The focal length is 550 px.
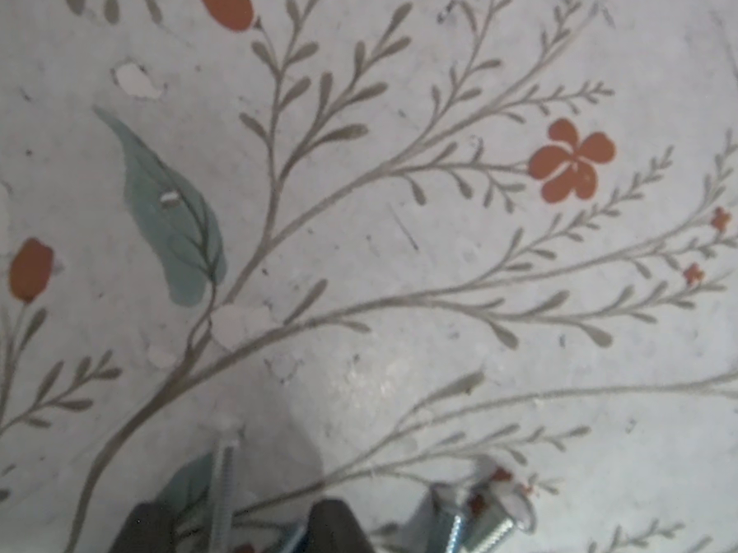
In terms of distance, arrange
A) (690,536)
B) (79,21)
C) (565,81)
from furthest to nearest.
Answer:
(690,536) > (565,81) > (79,21)

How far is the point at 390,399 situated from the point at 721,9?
8.2cm

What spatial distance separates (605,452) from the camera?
11.8 centimetres

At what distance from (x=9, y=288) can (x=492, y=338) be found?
3.21 inches

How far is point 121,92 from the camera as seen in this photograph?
0.07 meters

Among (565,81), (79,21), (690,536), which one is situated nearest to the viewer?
(79,21)

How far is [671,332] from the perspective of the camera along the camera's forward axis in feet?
0.38

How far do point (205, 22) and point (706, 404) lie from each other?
11.2 centimetres

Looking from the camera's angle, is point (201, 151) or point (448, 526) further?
point (448, 526)

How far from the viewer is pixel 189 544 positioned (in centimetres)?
9.6

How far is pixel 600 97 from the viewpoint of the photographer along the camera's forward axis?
0.10m

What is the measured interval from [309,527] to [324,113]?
66 mm

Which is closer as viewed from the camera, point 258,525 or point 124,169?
point 124,169

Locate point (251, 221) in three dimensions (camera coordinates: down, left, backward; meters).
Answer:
(-0.008, 0.019, -0.087)

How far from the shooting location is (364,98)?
8.8 cm

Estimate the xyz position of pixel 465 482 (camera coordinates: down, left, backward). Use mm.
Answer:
(35, -16, -111)

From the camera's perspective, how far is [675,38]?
0.331ft

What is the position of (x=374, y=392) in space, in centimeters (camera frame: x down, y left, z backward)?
(1.9, 0.0, -10.1)

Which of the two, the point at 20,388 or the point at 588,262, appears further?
the point at 588,262

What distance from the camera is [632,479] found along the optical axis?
121mm

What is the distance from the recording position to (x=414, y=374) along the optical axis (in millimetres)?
103

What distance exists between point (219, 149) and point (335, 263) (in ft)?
0.09

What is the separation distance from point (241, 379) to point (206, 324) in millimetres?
11
